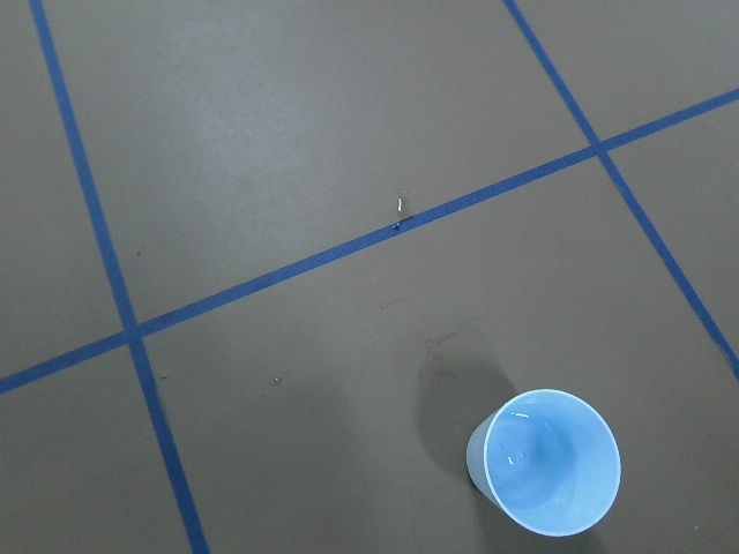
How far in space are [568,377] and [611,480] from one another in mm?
100

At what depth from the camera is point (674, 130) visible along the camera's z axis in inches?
19.49

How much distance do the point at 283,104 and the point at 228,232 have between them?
0.130 m

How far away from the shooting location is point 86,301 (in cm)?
37.3

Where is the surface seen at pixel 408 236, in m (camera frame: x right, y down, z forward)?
(0.030, -0.031, 0.421)

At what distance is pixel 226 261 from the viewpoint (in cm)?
39.6

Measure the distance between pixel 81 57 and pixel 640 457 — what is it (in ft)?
1.788

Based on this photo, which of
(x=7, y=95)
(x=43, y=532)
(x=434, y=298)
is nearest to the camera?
(x=43, y=532)

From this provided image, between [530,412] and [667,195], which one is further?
[667,195]

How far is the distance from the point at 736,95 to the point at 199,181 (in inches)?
20.30

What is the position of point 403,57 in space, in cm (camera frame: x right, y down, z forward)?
(3.1, -20.2, 49.3)

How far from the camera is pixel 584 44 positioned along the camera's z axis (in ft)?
1.723

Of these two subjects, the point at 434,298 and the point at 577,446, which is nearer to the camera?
the point at 577,446

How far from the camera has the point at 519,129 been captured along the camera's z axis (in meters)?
0.475

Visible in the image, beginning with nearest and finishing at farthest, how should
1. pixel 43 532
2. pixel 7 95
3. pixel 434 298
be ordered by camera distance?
1. pixel 43 532
2. pixel 434 298
3. pixel 7 95

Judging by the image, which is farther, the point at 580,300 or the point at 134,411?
the point at 580,300

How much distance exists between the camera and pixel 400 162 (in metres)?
0.447

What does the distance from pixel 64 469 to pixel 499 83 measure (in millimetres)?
460

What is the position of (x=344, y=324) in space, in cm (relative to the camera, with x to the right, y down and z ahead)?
(-1.8, 3.6, 38.7)

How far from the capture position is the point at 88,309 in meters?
0.371

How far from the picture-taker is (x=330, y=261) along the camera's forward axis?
15.97 inches

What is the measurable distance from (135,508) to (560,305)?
0.327m

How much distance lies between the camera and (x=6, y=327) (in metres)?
0.361
